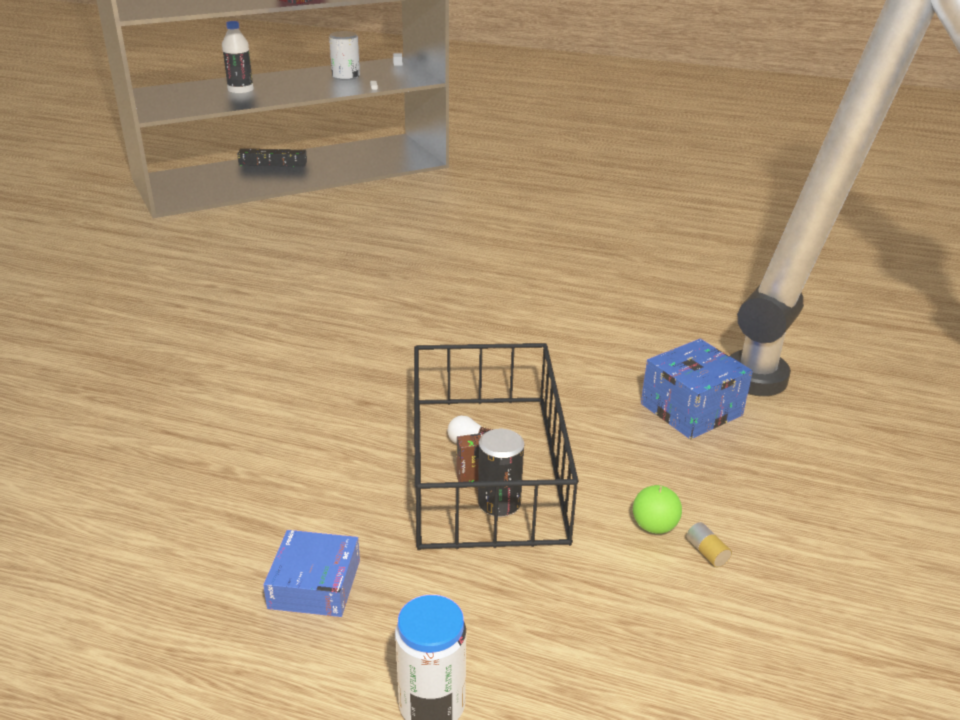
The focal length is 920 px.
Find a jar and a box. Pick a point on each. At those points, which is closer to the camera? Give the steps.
Jar: at (431, 659), depth ≈ 100.8 cm
Box: at (312, 573), depth ≈ 122.3 cm
Comparison: 100.8 < 122.3
Closer to the camera: jar
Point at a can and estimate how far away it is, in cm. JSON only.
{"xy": [500, 466], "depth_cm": 133.2}
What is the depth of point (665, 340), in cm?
182.4
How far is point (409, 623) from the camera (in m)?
1.02
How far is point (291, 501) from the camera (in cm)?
141.1
